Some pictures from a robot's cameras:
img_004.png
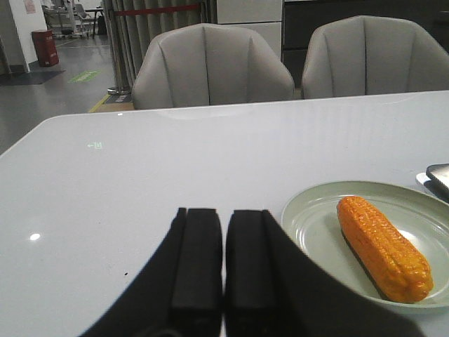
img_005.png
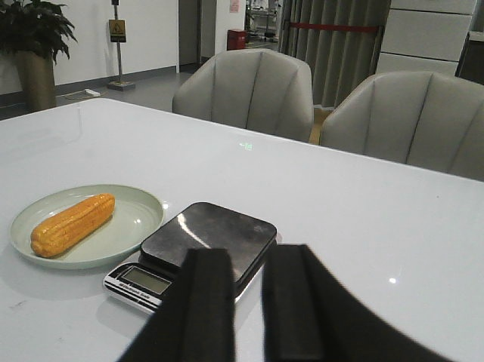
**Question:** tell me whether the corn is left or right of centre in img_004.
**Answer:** right

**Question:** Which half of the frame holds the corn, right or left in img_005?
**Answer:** left

